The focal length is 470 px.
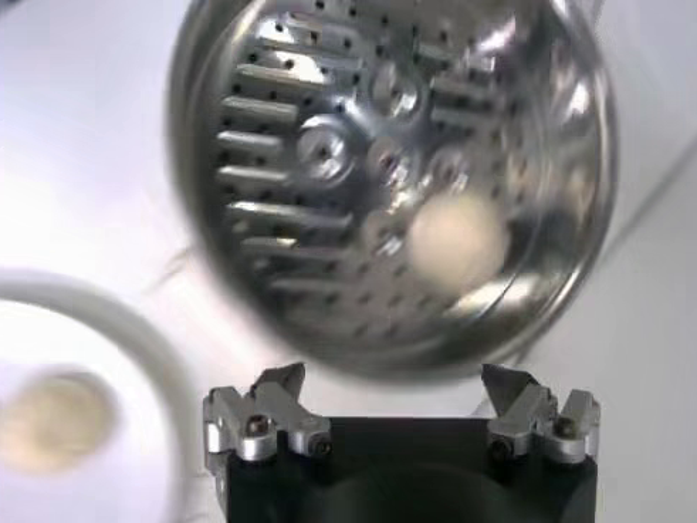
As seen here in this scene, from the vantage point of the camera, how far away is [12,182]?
0.42m

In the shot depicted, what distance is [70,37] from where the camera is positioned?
42.9 centimetres

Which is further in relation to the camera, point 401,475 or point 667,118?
point 667,118

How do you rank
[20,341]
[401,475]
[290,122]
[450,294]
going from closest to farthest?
[401,475], [290,122], [450,294], [20,341]

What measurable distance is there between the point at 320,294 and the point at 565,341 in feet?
1.23

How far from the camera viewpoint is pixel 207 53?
0.938 ft

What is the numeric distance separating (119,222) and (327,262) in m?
0.22

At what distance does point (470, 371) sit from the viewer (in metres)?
0.30

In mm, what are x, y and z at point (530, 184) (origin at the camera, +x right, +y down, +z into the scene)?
(150, -64, 381)

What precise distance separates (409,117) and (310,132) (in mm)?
78

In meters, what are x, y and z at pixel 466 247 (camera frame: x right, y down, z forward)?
(0.088, -0.010, 0.347)

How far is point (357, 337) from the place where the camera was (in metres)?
0.35

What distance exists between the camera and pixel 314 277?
34.1 centimetres

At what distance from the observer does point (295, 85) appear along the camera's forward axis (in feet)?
1.08

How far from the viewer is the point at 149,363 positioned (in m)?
0.45

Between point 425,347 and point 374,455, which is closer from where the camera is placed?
point 374,455

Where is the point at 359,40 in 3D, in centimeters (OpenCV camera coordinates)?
(0.9, -16.0, 34.1)

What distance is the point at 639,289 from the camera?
0.59 meters

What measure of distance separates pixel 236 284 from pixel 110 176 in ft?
0.76

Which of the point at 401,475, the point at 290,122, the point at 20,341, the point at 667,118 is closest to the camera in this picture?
the point at 401,475

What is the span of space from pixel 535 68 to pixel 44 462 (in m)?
0.53

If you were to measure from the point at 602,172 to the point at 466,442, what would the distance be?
25.0cm

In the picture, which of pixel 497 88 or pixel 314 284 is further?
pixel 497 88
